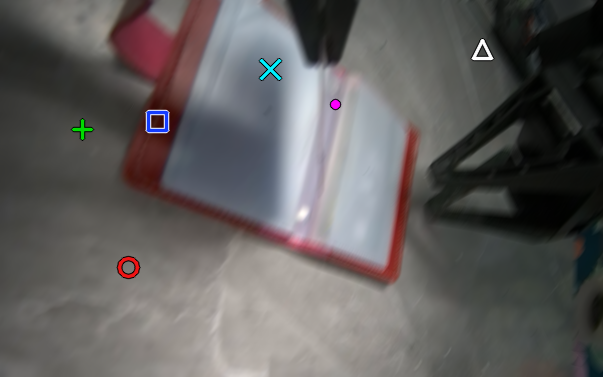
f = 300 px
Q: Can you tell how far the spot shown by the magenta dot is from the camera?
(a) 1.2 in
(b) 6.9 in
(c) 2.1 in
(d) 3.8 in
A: (b) 6.9 in
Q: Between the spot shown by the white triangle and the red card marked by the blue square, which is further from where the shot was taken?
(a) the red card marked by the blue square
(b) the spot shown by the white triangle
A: (b) the spot shown by the white triangle
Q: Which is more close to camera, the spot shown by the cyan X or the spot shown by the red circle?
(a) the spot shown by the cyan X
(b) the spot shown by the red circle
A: (b) the spot shown by the red circle
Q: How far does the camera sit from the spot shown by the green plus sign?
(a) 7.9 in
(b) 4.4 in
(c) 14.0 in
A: (b) 4.4 in
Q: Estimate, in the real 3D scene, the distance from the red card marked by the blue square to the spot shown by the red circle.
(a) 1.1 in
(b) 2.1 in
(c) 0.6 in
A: (b) 2.1 in
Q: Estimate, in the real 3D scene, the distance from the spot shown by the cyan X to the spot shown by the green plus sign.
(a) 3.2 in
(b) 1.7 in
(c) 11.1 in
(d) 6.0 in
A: (a) 3.2 in
